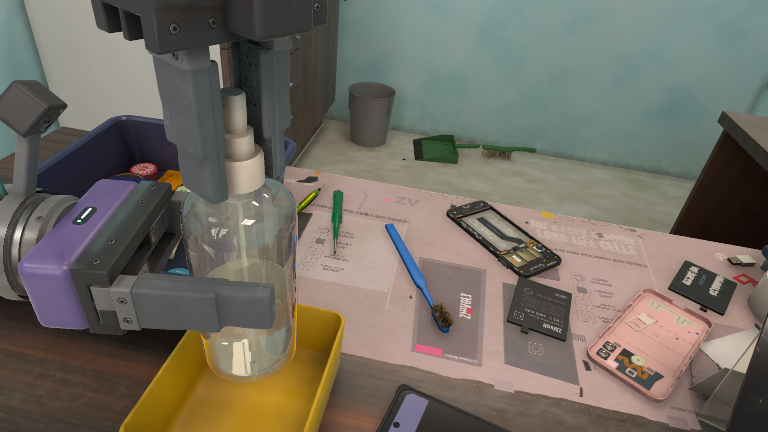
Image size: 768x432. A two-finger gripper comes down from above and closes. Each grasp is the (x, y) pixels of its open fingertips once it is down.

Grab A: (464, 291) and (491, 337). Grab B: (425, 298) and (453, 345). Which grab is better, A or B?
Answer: B

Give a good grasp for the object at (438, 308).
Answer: [[424, 323], [458, 317]]

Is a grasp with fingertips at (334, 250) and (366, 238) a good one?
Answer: No

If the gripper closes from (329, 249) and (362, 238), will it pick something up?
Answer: No

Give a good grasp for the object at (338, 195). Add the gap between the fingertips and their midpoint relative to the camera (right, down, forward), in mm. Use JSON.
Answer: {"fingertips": [[323, 219], [349, 221]], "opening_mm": 34, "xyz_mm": [-62, 6, 641]}

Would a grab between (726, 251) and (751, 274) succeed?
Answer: Yes

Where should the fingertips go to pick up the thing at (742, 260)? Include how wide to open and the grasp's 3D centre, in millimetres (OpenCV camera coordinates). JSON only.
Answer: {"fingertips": [[730, 254], [750, 271]], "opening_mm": 37, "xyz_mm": [473, 62, 653]}

